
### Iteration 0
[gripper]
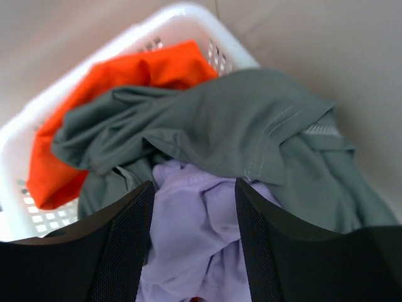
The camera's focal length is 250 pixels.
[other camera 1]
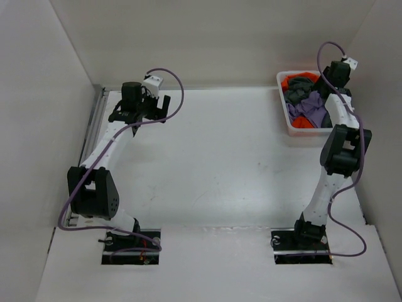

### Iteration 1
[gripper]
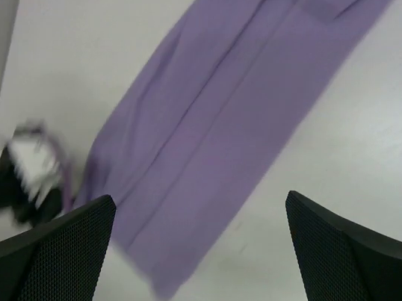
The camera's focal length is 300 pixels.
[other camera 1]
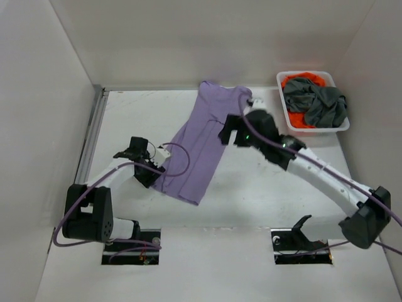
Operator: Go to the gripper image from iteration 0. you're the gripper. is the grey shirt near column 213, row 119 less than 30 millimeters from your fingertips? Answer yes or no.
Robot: No.
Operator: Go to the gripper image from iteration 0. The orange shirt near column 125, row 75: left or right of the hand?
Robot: From what I can see, left.
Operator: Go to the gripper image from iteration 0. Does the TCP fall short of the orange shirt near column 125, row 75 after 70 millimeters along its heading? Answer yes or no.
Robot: Yes.
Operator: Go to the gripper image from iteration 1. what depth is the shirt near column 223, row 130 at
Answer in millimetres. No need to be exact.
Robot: 377 millimeters or so.
